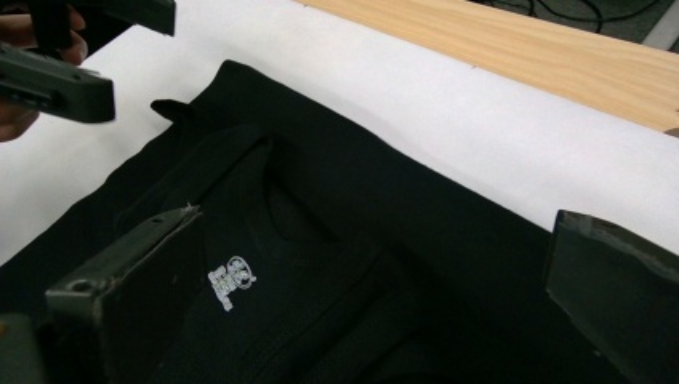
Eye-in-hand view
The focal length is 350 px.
camera to the surface at (x=258, y=188) distance pls
(in centimeters) Number only. -> 22.6
Is the surface at (x=441, y=367) farther from the camera than the surface at (x=346, y=256), or is it the other way around? -> surface at (x=346, y=256)
So how far away from us is the surface at (x=484, y=31) in this picture? (in centimeters) Number only. -> 31.6
How far back from the lens is the surface at (x=285, y=285)? (in centimeters) Number only. -> 19.9
Say whether the surface at (x=638, y=298) is located less than 5 cm from the camera that shot this. -> No
How far away from the viewer does the surface at (x=276, y=63) sit? (in centimeters) Number only. -> 32.9
Report the point-to-point distance between the surface at (x=441, y=367) and the surface at (x=258, y=188). (in centimeters) Number only. -> 14.6
